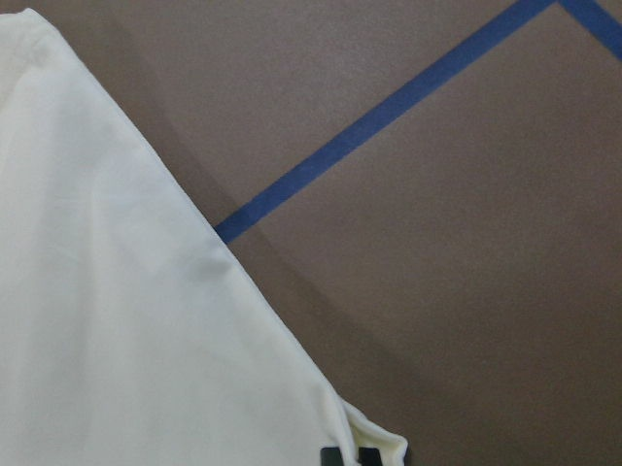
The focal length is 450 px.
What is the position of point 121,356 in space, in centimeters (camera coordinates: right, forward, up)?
(-8.1, 19.1, -5.3)

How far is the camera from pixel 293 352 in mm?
171

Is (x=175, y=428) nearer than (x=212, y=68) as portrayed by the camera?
Yes

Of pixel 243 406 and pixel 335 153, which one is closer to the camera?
pixel 243 406

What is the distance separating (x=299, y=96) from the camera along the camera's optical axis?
203 millimetres

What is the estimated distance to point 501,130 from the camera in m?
0.178

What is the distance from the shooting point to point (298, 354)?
0.170 m

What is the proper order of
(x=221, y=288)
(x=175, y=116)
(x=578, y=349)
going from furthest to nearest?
1. (x=175, y=116)
2. (x=221, y=288)
3. (x=578, y=349)

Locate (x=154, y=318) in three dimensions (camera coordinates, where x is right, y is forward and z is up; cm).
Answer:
(-6.7, 18.9, -3.7)

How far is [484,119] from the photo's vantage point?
0.592 feet

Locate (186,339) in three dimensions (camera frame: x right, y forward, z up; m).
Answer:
(-0.052, 0.185, -0.044)

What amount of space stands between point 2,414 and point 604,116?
0.280 m

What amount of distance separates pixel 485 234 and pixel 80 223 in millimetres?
175

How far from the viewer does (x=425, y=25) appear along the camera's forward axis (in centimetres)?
19.4

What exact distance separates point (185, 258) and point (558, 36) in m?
0.177

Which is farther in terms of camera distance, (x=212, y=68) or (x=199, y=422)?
(x=212, y=68)

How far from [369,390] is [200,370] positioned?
0.068 meters

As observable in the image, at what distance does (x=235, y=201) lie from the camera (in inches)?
7.88

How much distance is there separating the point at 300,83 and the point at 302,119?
0.058ft

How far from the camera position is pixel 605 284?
159 mm

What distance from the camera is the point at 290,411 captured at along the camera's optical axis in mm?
167

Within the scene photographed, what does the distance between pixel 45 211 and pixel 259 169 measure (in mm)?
102

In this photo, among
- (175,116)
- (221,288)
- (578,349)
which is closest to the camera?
(578,349)
